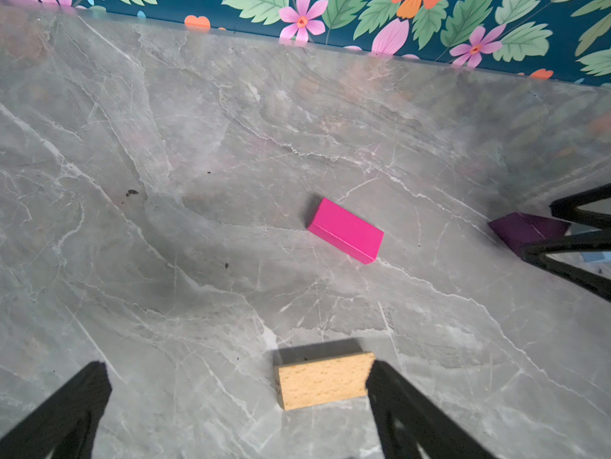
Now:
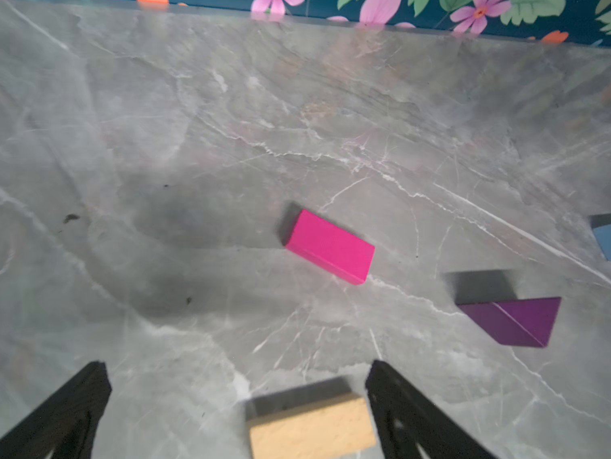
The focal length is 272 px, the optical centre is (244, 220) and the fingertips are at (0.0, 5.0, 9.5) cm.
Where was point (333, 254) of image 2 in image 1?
[348, 236]
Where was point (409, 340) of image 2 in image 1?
[412, 313]
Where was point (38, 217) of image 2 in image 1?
[104, 190]
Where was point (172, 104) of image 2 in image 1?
[214, 108]
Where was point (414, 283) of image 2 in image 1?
[416, 267]
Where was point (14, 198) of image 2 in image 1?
[85, 173]
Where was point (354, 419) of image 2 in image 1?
[365, 369]
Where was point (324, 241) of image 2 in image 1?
[341, 224]
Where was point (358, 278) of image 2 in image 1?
[370, 256]
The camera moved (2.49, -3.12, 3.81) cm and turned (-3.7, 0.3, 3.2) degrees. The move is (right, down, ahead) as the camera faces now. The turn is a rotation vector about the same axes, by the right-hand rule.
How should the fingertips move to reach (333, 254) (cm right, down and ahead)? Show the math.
Same point in image 1: (348, 236)
Lens distortion: small
Without the rotation = (348, 236) rotated by (3.7, -0.3, -3.2) degrees = (347, 213)
Shift in y = 213 - 254 = -41 px
Pixels from centre = 213 - 220 = -7 px
Depth = (focal length * move down - pixels from centre * move ahead) / shift = (272 * (-3.12) - (-7) * 3.81) / (-41) = (-848.64 - (-26.67)) / (-41) = -821.97 / (-41) = 20.0 cm
Right of the camera: about 6.6 cm
Down from the camera: about 2.3 cm
From the fingertips = (right, down, depth) - fingertips = (6.6, 2.3, 20.0) - (0.0, 5.0, 9.5) = (6.6, -2.7, 10.5) cm
Between the fingers? no
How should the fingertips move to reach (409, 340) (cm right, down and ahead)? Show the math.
Same point in image 1: (412, 313)
Lens distortion: small
Without the rotation = (412, 313) rotated by (3.7, -0.3, -3.2) degrees = (411, 284)
Shift in y = 284 - 340 = -56 px
Pixels from centre = 284 - 220 = 64 px
Depth = (focal length * move down - pixels from centre * move ahead) / shift = (272 * (-3.12) - 64 * 3.81) / (-56) = (-848.64 - 243.84) / (-56) = -1092.48 / (-56) = 19.5 cm
Right of the camera: about 12.0 cm
Down from the camera: about 8.1 cm
From the fingertips = (right, down, depth) - fingertips = (12.0, 8.1, 19.5) - (0.0, 5.0, 9.5) = (12.0, 3.1, 10.0) cm
Between the fingers? no
